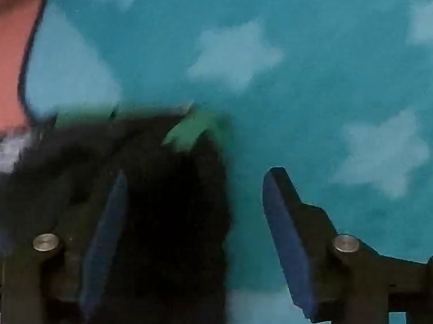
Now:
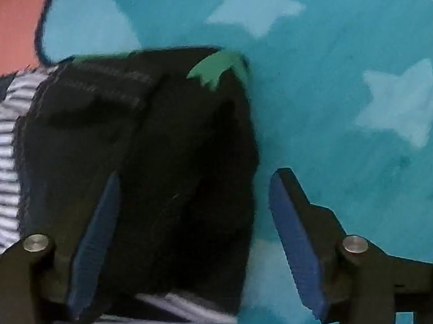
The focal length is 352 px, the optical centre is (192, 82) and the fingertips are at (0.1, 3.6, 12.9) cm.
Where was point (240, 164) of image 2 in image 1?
[219, 224]
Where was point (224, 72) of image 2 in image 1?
[201, 134]
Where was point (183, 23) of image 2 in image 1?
[164, 75]
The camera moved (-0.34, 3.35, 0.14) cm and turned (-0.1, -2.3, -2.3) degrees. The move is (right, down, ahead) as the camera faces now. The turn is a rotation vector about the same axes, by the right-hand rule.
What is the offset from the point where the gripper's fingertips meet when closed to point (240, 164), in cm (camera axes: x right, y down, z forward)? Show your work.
Same point in image 1: (219, 224)
Lens distortion: too large to triangulate
Depth by eye ≈ 15.3 cm
Right of the camera = (x − centre x) × depth ÷ focal length = (240 − 192) × 15.3 ÷ 352 = 2.1 cm
Down from the camera = (y − centre y) × depth ÷ focal length = (164 − 82) × 15.3 ÷ 352 = 3.6 cm
From the fingertips = (right, down, depth) − fingertips = (2.1, 3.6, 15.3) − (0.1, 3.6, 12.9) = (2.0, 0.0, 2.4) cm
Would closing now pinch that exact spot? no
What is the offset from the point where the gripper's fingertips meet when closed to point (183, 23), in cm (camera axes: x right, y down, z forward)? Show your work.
Same point in image 1: (164, 75)
Lens distortion: small
Corrected for the turn = (164, 75) rotated by (0.1, 2.3, 2.3) degrees = (178, 74)
Parallax in y = 74 − 23 = 51 px
Pixels from centre = 74 − 82 = -8 px
Depth = (focal length × move down − pixels from centre × move ahead) ÷ parallax = (352 × 3.35 − (-8) × 0.14) ÷ 51 = (1179.2 − (-1.12)) ÷ 51 = 1180.32 ÷ 51 = 23.1 cm
Right of the camera = (x − centre x) × depth ÷ focal length = (183 − 192) × 23.1 ÷ 352 = -0.6 cm
Down from the camera = (y − centre y) × depth ÷ focal length = (23 − 82) × 23.1 ÷ 352 = -3.9 cm
From the fingertips = (right, down, depth) − fingertips = (-0.6, -3.9, 23.1) − (0.1, 3.6, 12.9) = (-0.7, -7.5, 10.2) cm
Would closing now pinch that exact spot? no
